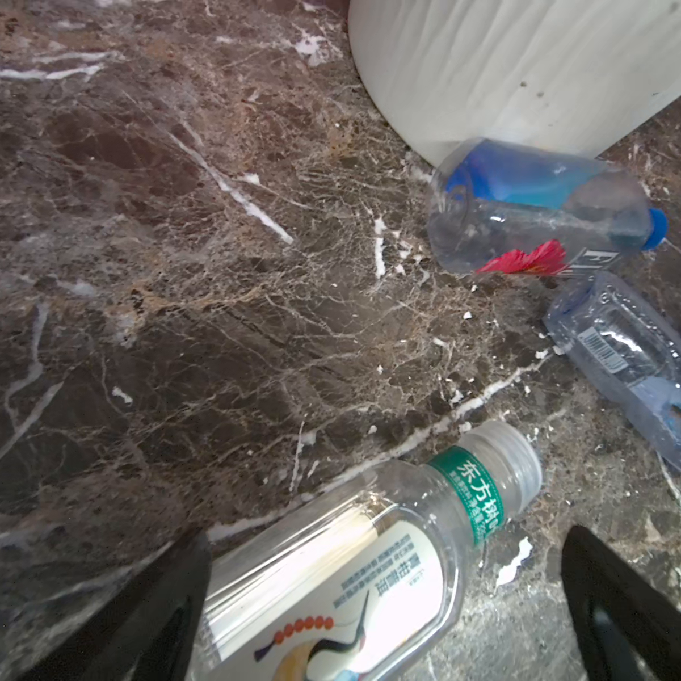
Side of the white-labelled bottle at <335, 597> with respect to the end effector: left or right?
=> Left, judging by the image.
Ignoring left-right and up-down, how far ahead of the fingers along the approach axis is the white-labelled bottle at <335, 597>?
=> It's 12 millimeters.
